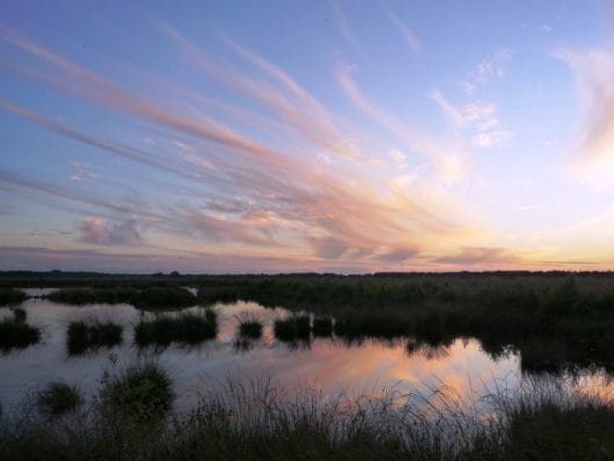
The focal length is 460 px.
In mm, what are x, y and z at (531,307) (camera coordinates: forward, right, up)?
(24518, 11912, -4079)

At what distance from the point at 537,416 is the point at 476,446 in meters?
2.28

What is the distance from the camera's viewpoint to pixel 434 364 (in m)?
16.0

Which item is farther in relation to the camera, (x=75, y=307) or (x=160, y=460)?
(x=75, y=307)

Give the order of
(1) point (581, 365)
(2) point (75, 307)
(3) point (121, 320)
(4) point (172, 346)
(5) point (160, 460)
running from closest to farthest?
(5) point (160, 460) < (1) point (581, 365) < (4) point (172, 346) < (3) point (121, 320) < (2) point (75, 307)

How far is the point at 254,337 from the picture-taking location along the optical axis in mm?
20753

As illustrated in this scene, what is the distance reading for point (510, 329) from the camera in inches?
882

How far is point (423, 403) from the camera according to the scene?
425 inches

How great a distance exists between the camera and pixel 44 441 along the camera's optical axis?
6193mm

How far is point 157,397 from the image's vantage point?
33.2ft

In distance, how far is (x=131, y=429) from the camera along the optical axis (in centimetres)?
617

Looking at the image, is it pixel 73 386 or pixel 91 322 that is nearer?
pixel 73 386

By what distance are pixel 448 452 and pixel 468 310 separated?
2083cm

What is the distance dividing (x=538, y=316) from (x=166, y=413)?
63.7 feet

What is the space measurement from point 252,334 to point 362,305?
493 inches

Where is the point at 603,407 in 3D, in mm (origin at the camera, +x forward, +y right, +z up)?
(8504, 5454, -3263)

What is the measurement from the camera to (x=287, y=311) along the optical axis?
31540 millimetres

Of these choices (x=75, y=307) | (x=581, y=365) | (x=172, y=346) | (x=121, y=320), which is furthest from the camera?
(x=75, y=307)

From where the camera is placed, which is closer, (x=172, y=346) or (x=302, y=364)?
(x=302, y=364)

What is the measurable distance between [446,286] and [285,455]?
1504 inches

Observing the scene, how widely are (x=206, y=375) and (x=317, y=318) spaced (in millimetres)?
12259

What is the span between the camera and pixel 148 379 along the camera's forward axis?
391 inches

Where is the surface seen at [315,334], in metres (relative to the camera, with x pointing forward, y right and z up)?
(22.15, 0.39, -4.99)
